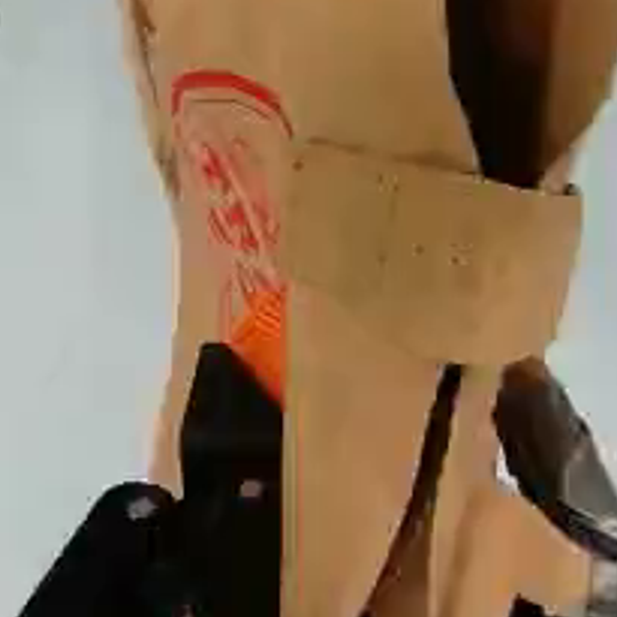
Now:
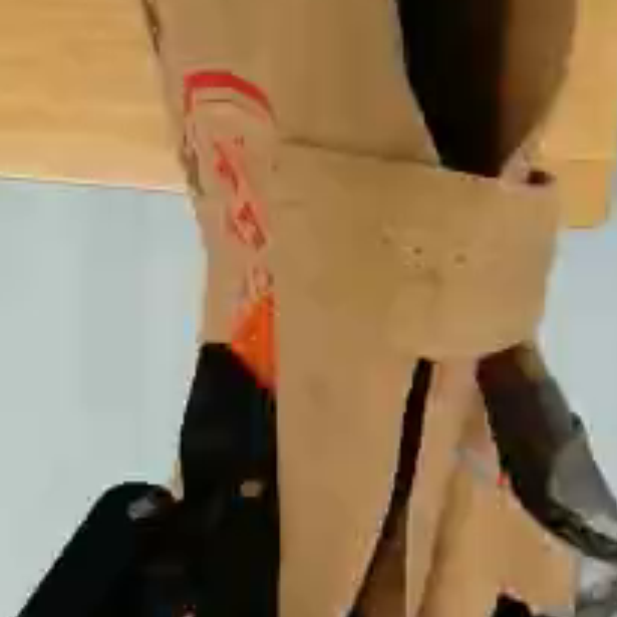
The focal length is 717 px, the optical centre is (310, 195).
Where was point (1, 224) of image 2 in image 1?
[12, 97]
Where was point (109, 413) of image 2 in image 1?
[117, 292]
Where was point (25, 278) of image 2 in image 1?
[35, 153]
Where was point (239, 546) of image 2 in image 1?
on the gripper
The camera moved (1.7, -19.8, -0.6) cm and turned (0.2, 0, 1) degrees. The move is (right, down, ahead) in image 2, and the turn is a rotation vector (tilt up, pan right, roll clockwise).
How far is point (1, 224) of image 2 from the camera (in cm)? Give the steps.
Same point in image 1: (12, 97)
Lens distortion: small
Corrected for the turn = (12, 97) rotated by (-0.2, 0, -1) degrees = (10, 105)
Parallax in y = 105 - 224 = -119 px
Pixels from centre = 105 - 195 = -90 px
Depth = (focal length · move down - pixels from centre · move ahead) / parallax = (717 · (-19.8) - (-90) · (-0.6)) / (-119) = (-14196.6 - 54) / (-119) = -14250.6 / (-119) = 119.8 cm
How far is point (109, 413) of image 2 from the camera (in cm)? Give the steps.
Same point in image 1: (117, 292)
Lens distortion: small
Corrected for the turn = (117, 292) rotated by (-0.2, 0, -1) degrees = (119, 298)
Parallax in y = 298 - 413 = -115 px
Pixels from centre = 298 - 195 = 103 px
Depth = (focal length · move down - pixels from centre · move ahead) / parallax = (717 · (-19.8) - 103 · (-0.6)) / (-115) = (-14196.6 - (-61.8)) / (-115) = -14134.8 / (-115) = 122.9 cm
